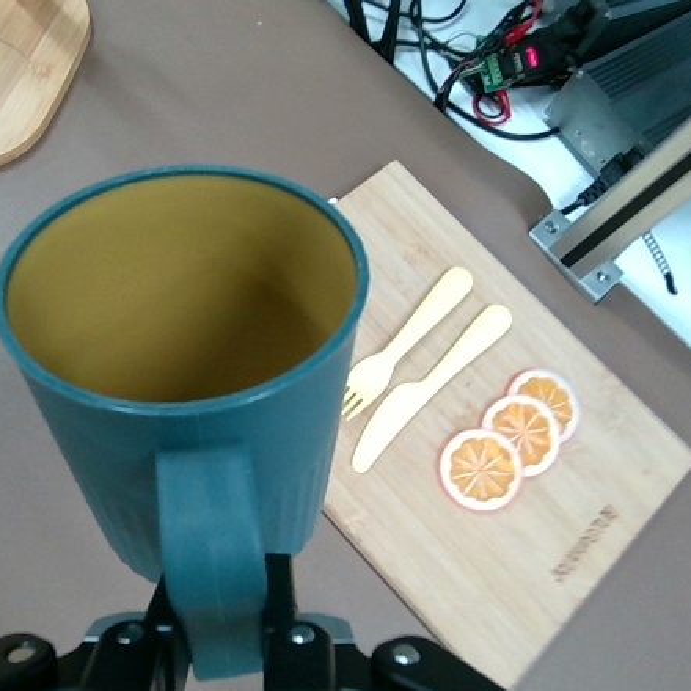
Width of the cup please. (in millimeters)
71
how long is the cup
(in millimeters)
109
Which one is farther, camera-wise: the handle at (453, 286) or the cup?
handle
Estimate, in the real 3D scene, the distance from the handle at (453, 286) to the cup at (176, 305). (in millimeters)
329
